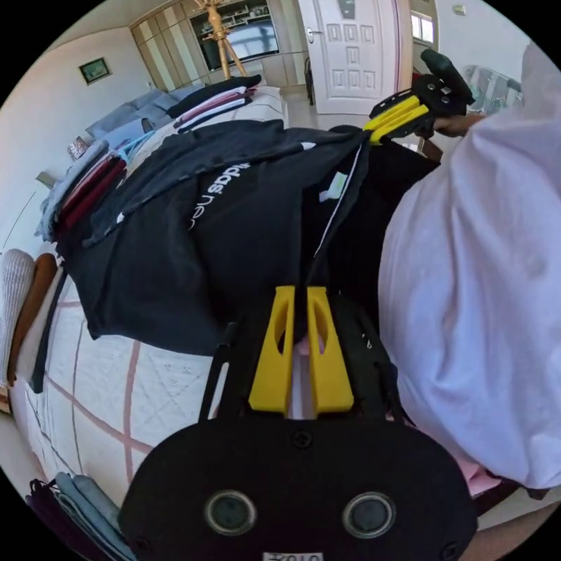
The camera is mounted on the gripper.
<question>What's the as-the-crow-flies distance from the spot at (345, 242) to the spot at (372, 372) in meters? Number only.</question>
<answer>0.193</answer>
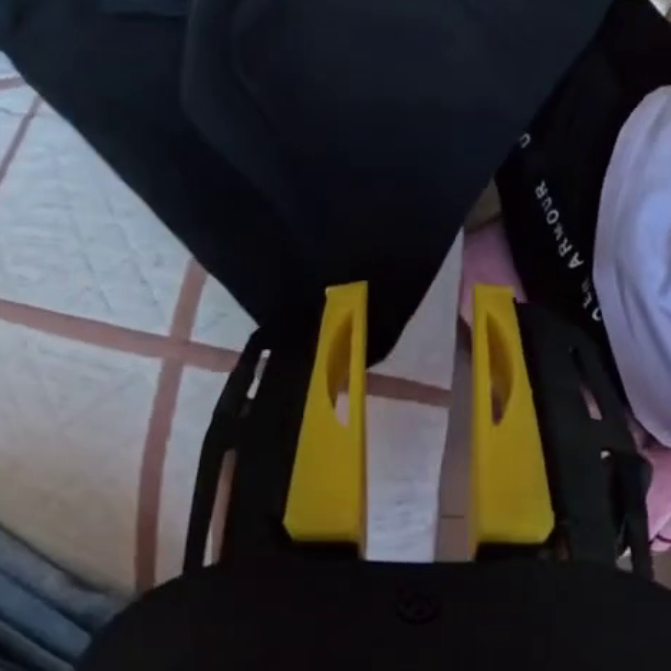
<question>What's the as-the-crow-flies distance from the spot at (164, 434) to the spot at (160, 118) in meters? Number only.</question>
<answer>0.191</answer>
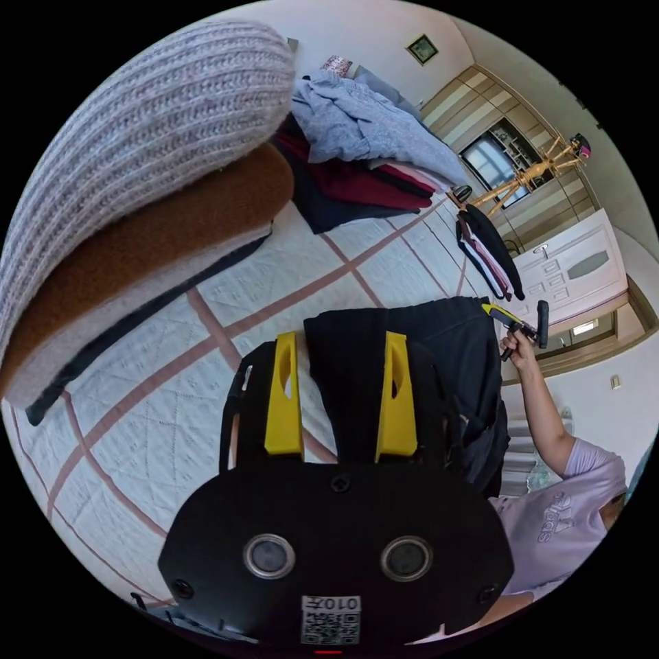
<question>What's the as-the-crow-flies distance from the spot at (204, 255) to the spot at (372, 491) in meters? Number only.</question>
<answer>0.182</answer>
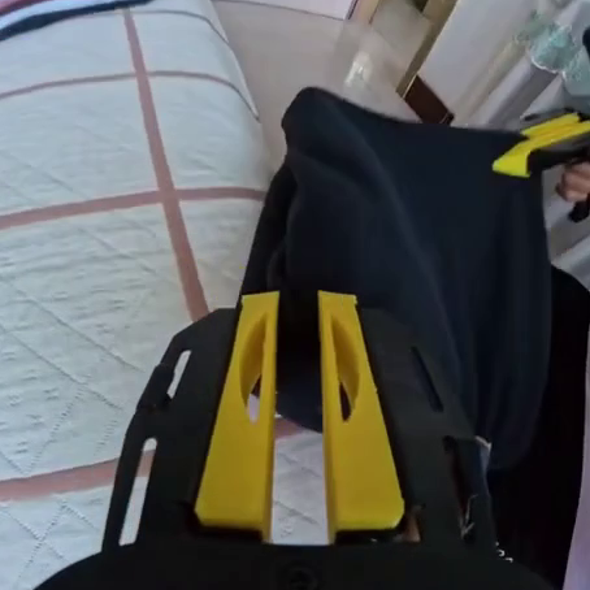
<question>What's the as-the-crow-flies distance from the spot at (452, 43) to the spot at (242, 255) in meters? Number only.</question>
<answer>1.542</answer>
